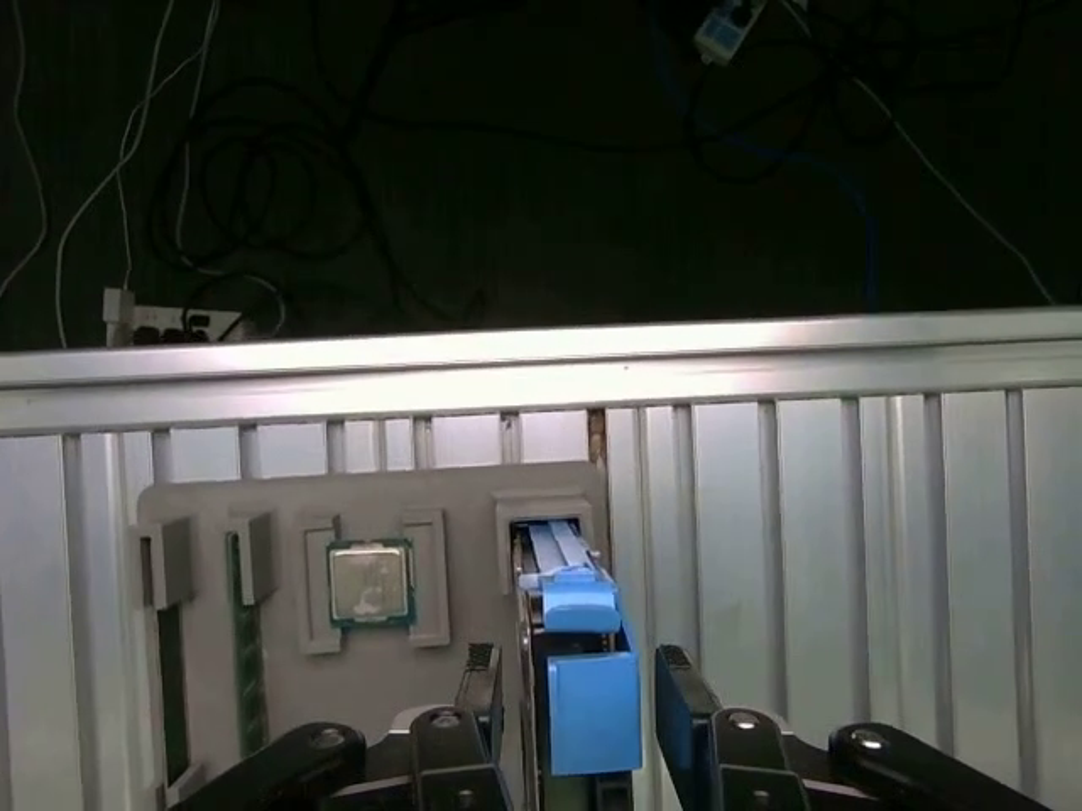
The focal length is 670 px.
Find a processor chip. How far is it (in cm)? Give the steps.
Pixel: (369, 570)
Opposite edges: (368, 541), (372, 624)
Apparent size = √((372 − 368)² + (624 − 541)²) = 83 px
Real size ≈ 3.6 cm
Depth = focal length × real size ÷ apparent size = 670 × 3.6 ÷ 83 = 29.1 cm
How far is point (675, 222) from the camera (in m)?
1.138
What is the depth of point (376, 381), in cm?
30.5
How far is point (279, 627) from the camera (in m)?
0.295
